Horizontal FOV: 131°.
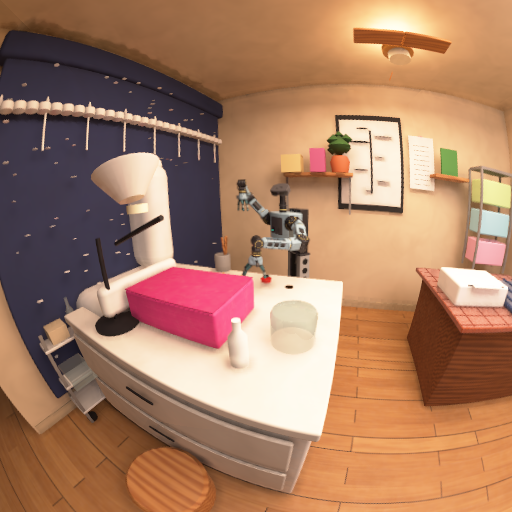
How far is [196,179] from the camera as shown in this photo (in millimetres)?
2333

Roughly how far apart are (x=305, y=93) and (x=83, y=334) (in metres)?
3.15

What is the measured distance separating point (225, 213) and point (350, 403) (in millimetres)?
2693

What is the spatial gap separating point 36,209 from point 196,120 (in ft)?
6.32

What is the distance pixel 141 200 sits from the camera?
147.5 cm

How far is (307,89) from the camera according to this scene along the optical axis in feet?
7.17

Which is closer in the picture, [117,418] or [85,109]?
[85,109]

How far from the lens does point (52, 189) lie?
3.046 ft

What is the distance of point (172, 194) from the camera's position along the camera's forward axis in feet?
6.60

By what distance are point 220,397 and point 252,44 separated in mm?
2427

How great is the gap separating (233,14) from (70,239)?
76.75 inches

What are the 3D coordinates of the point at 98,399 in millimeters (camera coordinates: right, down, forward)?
(-1156, 1054, 1111)

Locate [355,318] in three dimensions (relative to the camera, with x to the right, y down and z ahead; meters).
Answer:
(1.195, 0.750, 2.431)

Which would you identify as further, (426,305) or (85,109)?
(426,305)

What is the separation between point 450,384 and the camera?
3.128 ft

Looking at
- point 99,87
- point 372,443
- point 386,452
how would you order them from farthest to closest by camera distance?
point 99,87 > point 372,443 > point 386,452

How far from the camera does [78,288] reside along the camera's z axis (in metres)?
1.18

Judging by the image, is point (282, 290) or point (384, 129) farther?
point (384, 129)

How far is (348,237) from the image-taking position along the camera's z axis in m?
2.53

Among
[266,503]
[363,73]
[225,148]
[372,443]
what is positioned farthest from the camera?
[225,148]

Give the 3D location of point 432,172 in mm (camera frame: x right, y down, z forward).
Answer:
(2022, -957, 1873)

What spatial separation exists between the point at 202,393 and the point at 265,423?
0.23 meters

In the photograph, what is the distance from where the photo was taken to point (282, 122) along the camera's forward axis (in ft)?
7.99
